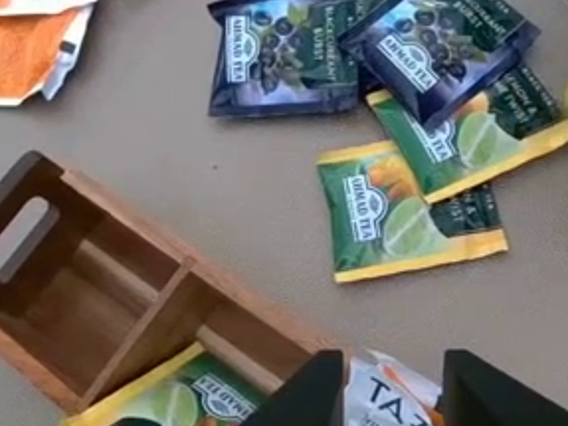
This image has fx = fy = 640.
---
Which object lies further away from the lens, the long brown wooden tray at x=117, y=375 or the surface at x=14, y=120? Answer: The surface at x=14, y=120.
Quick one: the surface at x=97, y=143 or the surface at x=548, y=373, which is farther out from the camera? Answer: The surface at x=97, y=143.
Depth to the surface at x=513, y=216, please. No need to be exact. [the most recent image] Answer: 279 mm.
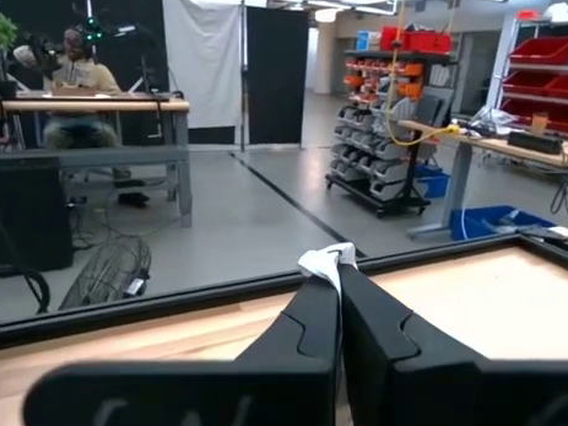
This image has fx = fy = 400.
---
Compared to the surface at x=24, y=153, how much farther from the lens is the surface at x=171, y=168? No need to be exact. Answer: 598 mm.
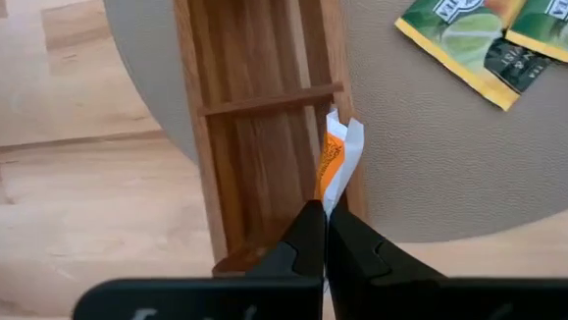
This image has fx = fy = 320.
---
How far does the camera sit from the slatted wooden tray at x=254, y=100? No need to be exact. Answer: 158 mm.
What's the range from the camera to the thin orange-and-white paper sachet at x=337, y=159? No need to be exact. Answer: 103 mm.
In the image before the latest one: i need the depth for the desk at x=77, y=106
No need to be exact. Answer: 2246 mm.
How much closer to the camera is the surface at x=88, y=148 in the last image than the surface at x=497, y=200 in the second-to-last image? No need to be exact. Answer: 3009 mm.
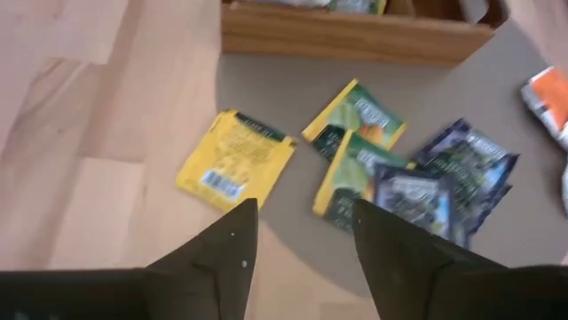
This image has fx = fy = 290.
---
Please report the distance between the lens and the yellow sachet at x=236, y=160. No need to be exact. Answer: 218 mm.
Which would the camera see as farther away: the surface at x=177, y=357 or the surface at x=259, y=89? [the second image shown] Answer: The surface at x=259, y=89.
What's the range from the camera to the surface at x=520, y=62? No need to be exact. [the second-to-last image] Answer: 159 mm.
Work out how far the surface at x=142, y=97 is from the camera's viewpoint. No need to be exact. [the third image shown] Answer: 218 mm.
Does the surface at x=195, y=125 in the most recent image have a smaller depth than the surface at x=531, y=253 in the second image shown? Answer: Yes.
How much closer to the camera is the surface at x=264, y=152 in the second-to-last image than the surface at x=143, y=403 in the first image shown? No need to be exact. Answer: 48 mm.
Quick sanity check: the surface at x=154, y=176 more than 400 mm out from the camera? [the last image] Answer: No.
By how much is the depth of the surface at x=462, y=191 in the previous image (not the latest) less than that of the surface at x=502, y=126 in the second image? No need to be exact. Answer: 2176 mm.
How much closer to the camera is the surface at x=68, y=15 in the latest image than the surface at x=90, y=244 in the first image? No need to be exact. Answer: 75 mm.
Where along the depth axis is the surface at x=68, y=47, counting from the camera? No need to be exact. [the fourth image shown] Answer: 230 mm.
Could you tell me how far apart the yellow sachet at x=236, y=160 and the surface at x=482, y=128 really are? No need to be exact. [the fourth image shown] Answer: 241 mm.
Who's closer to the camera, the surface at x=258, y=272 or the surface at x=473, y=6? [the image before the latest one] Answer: The surface at x=258, y=272.
